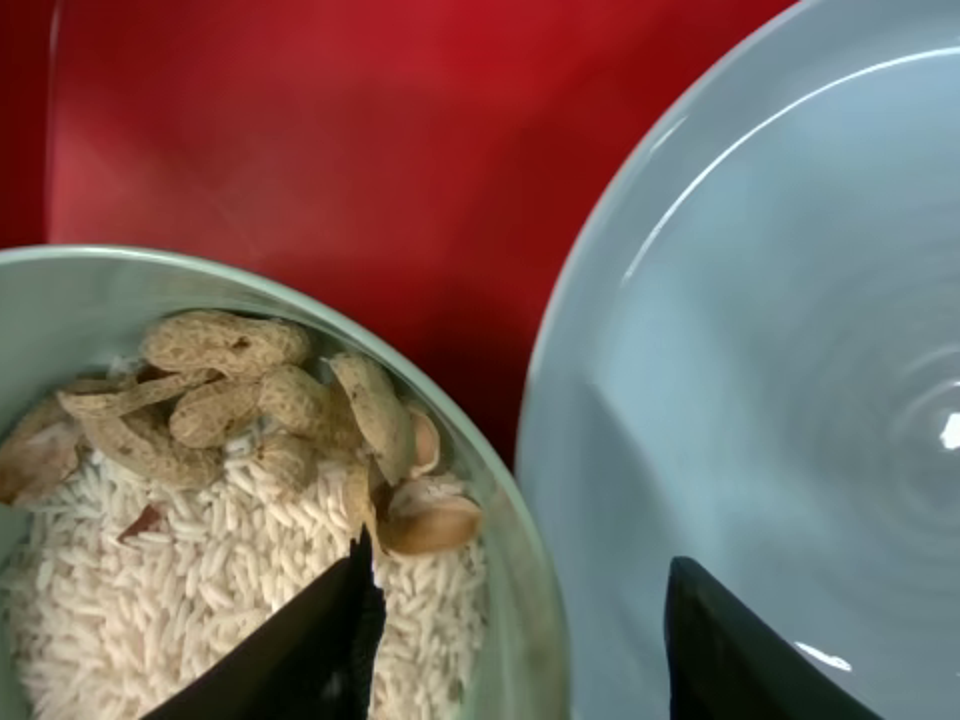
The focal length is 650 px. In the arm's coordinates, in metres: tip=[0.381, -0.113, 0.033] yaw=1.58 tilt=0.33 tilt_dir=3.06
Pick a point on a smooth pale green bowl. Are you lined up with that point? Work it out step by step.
Smooth pale green bowl: pixel (13, 319)
Where the gripper would land: (515, 559)
Offset right in the picture ≈ -0.081 m
Offset up in the picture ≈ 0.039 m
Picture right, in the arm's axes = (cos(yaw), sin(yaw)) = (cos(1.58), sin(1.58)) = (-0.009, 1.000)
Picture up, in the arm's axes = (-sin(yaw), cos(yaw)) = (-1.000, -0.009)
Move = offset right * picture right + offset up * picture up = -0.081 * (-0.009, 1.000) + 0.039 * (-1.000, -0.009) = (-0.038, -0.081) m
Target = tip + move = (0.381, -0.113) + (-0.038, -0.081) = (0.343, -0.194) m
Distance to move = sqrt((-0.038)^2 + (-0.081)^2) = 0.089 m
Lined up (within 0.02 m)? 0.089 >= 0.02, so no
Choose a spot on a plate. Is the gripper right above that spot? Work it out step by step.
Plate: pixel (845, 389)
Where the gripper would land: (515, 559)
Offset right in the picture ≈ 0.066 m
Offset up in the picture ≈ 0.025 m
Picture right, in the arm's axes = (cos(yaw), sin(yaw)) = (cos(1.58), sin(1.58)) = (-0.009, 1.000)
Picture up, in the arm's axes = (-sin(yaw), cos(yaw)) = (-1.000, -0.009)
Move = offset right * picture right + offset up * picture up = 0.066 * (-0.009, 1.000) + 0.025 * (-1.000, -0.009) = (-0.026, 0.066) m
Target = tip + move = (0.381, -0.113) + (-0.026, 0.066) = (0.355, -0.047) m
Distance to move = sqrt((-0.026)^2 + 0.066^2) = 0.071 m
Lined up (within 0.02 m)? 0.071 >= 0.02, so no
